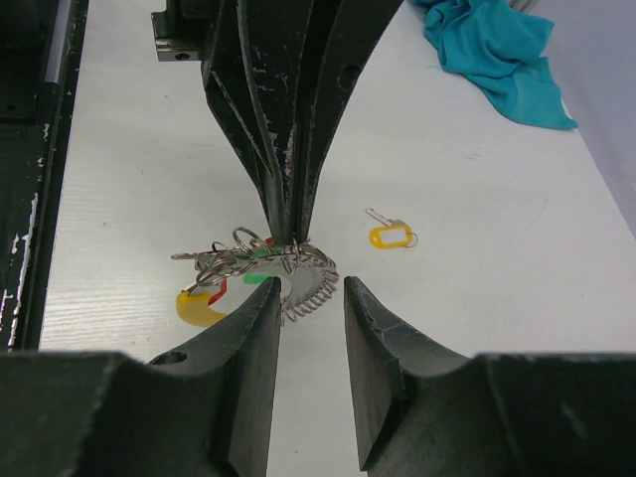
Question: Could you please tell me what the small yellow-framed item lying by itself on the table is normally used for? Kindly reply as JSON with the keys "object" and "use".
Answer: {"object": "yellow key tag", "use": "labelling a key so it can be identified"}

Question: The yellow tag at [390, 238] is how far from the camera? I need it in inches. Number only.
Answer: 15.6

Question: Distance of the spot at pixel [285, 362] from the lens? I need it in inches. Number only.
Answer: 12.2

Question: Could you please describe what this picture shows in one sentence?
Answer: A black gripper holds a bunch of keys with coloured tags above a white table, with a single tagged key and a teal item lying further back and the camera's own dark gripper fingers in the foreground.

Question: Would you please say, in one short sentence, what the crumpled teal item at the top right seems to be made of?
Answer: It seems to be made of soft fabric.

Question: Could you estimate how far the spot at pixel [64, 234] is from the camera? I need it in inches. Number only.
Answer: 11.7

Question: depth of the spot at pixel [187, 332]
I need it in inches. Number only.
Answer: 11.6

